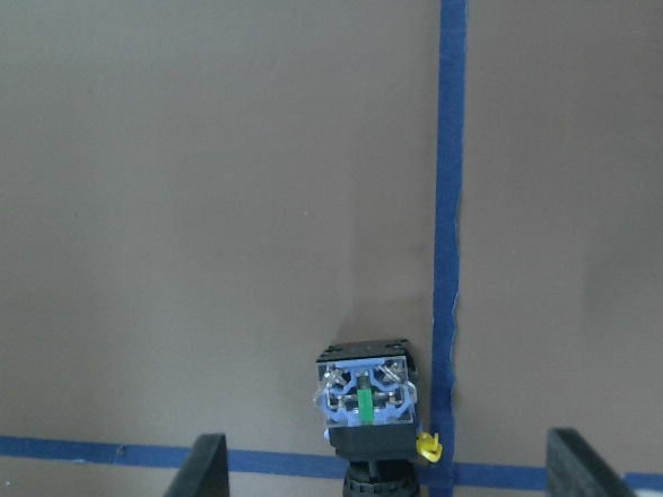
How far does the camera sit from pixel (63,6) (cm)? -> 21.9 centimeters
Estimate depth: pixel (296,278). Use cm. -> 21.3 centimeters
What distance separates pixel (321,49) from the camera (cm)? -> 20.4 centimeters
